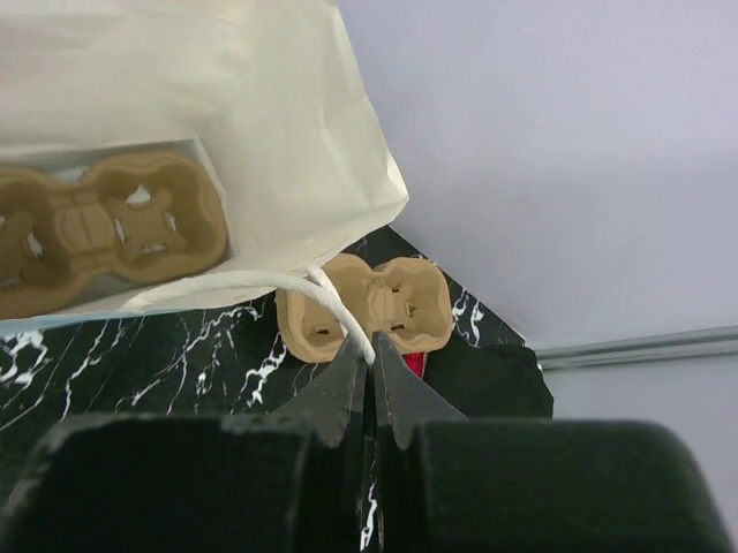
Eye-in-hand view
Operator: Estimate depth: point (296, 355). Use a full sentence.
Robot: The depth of point (296, 355) is 42.4 cm.
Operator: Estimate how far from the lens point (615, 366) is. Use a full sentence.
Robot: The camera is separated from point (615, 366) by 66.4 cm.
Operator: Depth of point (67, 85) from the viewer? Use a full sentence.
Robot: The distance between the lens and point (67, 85) is 26.8 cm.
